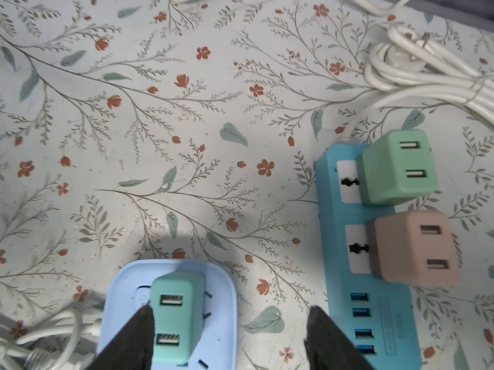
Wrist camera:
Q: lateral offset of the teal plug @ (173, 318) from the end effector's fingertips. left 3.0 centimeters
What three-part shift, in the hand's frame, reaches the green adapter @ (396, 167)? right 10.5 centimeters, then up 2.9 centimeters, then forward 7.3 centimeters
How far are you from the pale blue square socket block @ (223, 306)? Measure from the fingertips. 8.5 centimeters
I'm aiming for the teal power strip @ (377, 306): left or right from here? right
fingertips to the brown adapter @ (414, 248) under 5 centimeters? no
how far ahead along the gripper direction is the teal plug @ (173, 318) 2.3 centimeters
How far ahead of the fingertips, along the gripper's axis, is the teal power strip @ (377, 306)? 5.1 centimeters
